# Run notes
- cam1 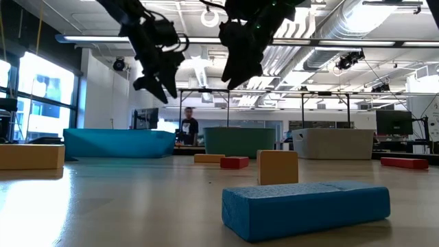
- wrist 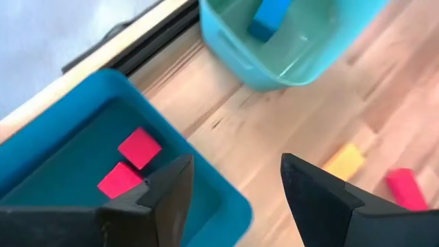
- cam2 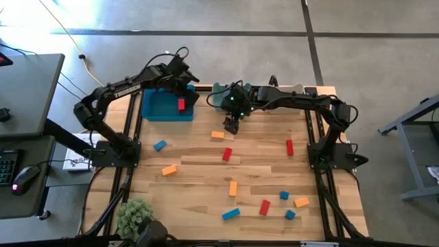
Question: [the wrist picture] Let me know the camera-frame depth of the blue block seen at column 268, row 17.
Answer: Approximately 0.253 m.

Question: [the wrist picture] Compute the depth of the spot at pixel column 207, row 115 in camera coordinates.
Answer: It's 0.260 m away.

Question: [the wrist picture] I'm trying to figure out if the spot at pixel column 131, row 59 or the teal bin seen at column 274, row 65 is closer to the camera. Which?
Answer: The spot at pixel column 131, row 59.

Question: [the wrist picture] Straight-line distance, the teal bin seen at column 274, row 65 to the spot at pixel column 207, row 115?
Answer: That's roughly 0.109 m.

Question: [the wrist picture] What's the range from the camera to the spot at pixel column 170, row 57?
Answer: The spot at pixel column 170, row 57 sits about 0.260 m away.

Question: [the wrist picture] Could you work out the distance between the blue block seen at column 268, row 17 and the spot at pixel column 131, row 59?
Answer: My estimate is 0.160 m.

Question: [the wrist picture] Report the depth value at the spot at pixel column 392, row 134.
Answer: The spot at pixel column 392, row 134 sits about 0.310 m away.

